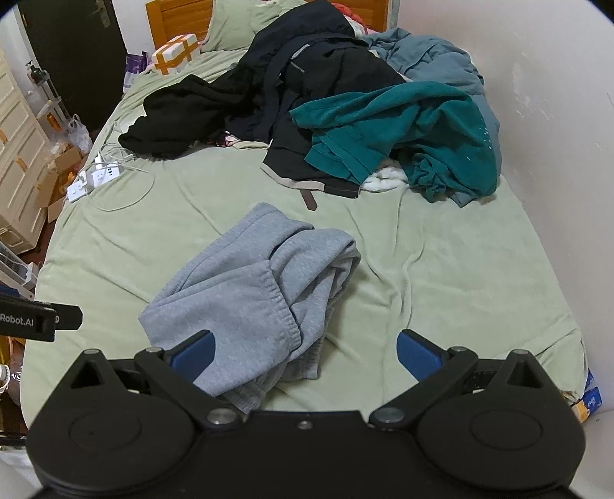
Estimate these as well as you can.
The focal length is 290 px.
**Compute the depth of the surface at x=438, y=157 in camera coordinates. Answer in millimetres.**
645 mm

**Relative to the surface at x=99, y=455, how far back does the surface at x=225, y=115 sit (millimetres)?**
751 mm

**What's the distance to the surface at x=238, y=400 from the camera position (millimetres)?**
415 mm

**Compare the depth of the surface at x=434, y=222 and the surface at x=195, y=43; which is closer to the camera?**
the surface at x=434, y=222

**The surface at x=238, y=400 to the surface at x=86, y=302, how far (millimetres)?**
472 mm

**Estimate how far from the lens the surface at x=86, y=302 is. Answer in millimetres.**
546 mm

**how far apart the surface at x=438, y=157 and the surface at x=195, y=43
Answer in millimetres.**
1432 mm

